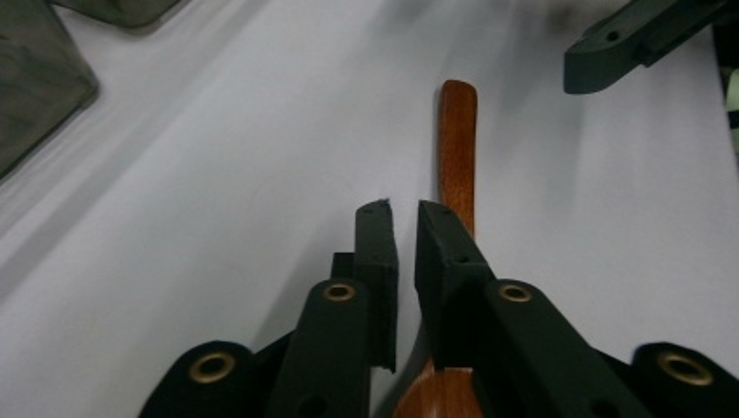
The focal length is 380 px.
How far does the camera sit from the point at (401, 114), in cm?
16.1 cm
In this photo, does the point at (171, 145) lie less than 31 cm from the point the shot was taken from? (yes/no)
Yes
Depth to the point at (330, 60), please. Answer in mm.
172 mm
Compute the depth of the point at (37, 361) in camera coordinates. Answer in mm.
101 mm
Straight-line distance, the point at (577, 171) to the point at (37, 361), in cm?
19.3 cm
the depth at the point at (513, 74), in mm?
181 mm
